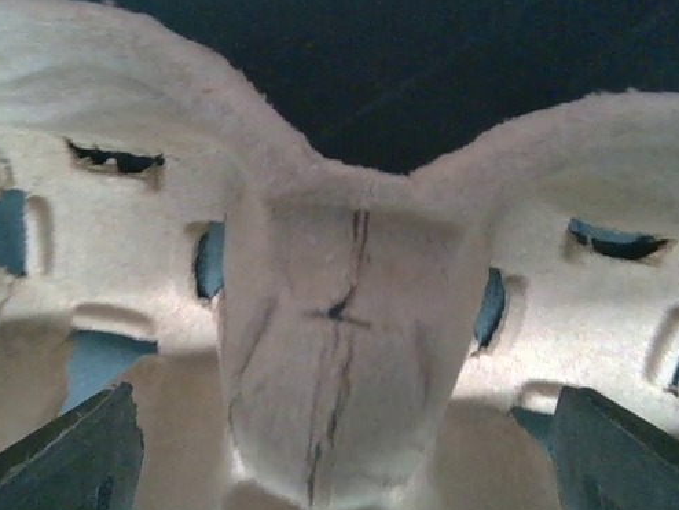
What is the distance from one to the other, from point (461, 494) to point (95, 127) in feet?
0.324

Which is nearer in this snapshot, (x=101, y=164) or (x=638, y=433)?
(x=638, y=433)

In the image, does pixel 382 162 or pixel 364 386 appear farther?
pixel 382 162

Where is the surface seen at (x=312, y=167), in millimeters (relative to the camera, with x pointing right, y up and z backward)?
(-4, 12, -73)

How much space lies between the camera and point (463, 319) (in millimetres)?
92

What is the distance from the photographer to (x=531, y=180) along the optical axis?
71 mm

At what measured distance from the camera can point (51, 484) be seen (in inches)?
2.67

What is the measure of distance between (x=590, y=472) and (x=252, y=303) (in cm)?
5.7

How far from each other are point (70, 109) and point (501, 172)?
6.1cm

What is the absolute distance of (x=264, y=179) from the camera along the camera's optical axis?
2.92 inches

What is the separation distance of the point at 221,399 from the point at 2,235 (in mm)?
65

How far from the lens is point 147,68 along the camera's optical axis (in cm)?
6.8

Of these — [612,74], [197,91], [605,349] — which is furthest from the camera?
[605,349]

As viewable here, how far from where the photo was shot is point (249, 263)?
8.9cm

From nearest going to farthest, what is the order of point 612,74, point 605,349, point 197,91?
point 197,91 → point 612,74 → point 605,349

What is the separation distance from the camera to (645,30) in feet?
0.328

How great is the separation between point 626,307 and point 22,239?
140 millimetres

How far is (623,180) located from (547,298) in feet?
0.170

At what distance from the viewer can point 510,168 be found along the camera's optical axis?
0.070 meters

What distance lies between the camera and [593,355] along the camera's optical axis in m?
0.125

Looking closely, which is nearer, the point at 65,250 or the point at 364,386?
the point at 364,386

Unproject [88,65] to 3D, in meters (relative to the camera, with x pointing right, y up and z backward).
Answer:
(-0.033, 0.025, -0.068)

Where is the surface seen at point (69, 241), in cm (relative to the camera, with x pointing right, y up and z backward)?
(-6.4, 0.3, -12.5)
